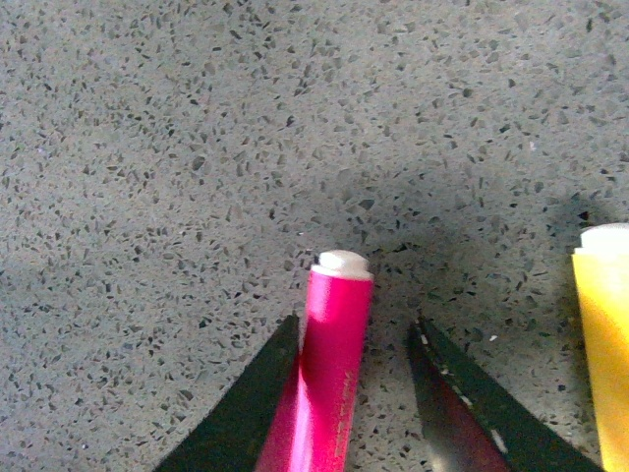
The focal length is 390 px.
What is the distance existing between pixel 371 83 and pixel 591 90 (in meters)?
0.05

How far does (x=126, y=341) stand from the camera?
0.394 ft

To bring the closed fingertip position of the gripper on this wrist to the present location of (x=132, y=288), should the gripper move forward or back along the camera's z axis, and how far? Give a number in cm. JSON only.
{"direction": "forward", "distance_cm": 1.9}

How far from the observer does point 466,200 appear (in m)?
0.10

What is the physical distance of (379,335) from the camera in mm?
102

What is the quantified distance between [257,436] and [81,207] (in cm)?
10.1

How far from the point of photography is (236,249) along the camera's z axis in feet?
0.37

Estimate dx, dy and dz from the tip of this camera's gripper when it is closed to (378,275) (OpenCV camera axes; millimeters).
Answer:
(9, -13, 2)

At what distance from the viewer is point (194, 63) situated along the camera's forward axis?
117mm

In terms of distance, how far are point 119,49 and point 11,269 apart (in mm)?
83

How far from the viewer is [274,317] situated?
10.8cm

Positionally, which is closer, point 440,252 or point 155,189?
point 440,252

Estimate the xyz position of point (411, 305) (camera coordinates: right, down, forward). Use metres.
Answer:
(0.025, 0.017, 0.100)

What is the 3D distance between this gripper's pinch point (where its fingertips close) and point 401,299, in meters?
0.02

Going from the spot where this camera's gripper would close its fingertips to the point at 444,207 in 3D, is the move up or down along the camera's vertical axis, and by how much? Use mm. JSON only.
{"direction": "up", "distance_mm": 31}

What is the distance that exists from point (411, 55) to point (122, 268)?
104 mm

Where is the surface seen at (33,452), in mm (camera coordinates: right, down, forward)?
(-93, 70, 129)

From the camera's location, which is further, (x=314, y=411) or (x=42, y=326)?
(x=42, y=326)

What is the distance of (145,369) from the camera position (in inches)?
4.65

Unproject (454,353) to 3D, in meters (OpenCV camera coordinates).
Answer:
(0.029, 0.024, 0.082)

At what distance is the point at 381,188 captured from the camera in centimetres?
10.2

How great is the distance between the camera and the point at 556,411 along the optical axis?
0.09 meters

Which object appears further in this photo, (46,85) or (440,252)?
(46,85)

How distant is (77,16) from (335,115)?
3.77 inches

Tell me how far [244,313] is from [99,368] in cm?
5.3
